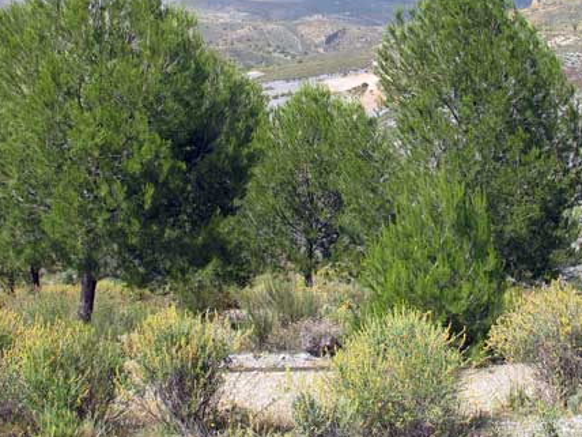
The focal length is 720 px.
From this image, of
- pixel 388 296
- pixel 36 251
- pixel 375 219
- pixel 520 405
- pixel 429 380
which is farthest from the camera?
pixel 375 219

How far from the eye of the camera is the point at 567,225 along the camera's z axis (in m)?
12.7

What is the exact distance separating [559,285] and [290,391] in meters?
3.45

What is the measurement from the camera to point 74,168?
10.9 metres

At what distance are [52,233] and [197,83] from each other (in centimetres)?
330

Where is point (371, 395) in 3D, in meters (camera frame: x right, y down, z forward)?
(0.66, 1.41, 6.02)

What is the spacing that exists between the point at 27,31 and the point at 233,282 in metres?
5.80

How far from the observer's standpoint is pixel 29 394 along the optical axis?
6.84 m

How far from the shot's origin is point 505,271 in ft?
41.8

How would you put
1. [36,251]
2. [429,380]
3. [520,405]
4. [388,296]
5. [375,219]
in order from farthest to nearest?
1. [375,219]
2. [36,251]
3. [388,296]
4. [520,405]
5. [429,380]

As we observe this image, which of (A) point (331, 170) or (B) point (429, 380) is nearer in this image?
(B) point (429, 380)

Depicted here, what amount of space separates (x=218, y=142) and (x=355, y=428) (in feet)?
23.5

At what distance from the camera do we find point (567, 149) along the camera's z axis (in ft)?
41.9

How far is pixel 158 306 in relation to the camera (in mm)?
15200

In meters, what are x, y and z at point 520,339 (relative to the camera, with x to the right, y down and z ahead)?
(2.24, 1.16, 7.13)

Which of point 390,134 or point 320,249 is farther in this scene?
point 320,249

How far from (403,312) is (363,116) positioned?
376 inches

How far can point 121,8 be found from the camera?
11.7m

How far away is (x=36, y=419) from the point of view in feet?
23.3

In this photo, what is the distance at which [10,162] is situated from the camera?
11633 mm

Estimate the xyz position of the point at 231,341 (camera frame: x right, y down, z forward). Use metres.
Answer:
(-0.58, 1.19, 7.40)

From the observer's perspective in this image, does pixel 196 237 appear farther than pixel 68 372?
Yes

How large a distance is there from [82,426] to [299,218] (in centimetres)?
1115
